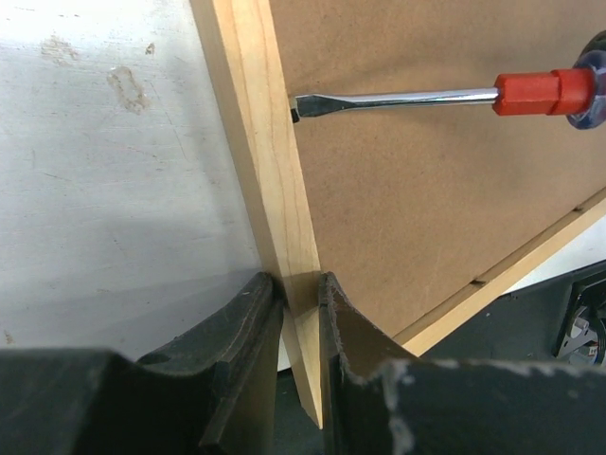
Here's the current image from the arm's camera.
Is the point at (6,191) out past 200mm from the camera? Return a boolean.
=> false
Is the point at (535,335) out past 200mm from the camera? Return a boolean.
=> true
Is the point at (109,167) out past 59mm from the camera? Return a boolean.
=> true
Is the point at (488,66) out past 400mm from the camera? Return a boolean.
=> false
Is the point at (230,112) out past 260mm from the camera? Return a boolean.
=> false
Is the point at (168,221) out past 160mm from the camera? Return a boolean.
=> false
